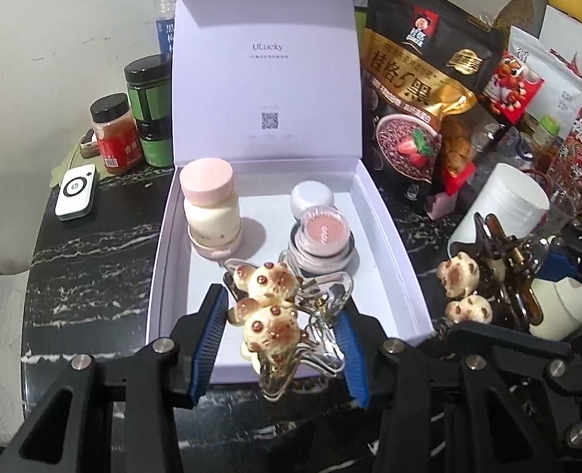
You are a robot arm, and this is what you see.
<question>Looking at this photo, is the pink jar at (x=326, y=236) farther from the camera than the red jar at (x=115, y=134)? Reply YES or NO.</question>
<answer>NO</answer>
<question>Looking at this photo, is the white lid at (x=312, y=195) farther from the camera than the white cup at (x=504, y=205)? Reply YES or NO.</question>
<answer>YES</answer>
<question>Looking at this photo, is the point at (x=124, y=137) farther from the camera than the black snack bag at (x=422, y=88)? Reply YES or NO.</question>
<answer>YES</answer>
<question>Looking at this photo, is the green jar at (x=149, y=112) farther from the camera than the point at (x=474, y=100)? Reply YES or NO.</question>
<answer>YES</answer>
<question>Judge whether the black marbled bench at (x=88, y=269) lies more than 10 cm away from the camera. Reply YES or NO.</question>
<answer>YES</answer>
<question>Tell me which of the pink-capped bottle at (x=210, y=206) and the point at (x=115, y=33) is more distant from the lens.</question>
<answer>The point at (x=115, y=33)</answer>
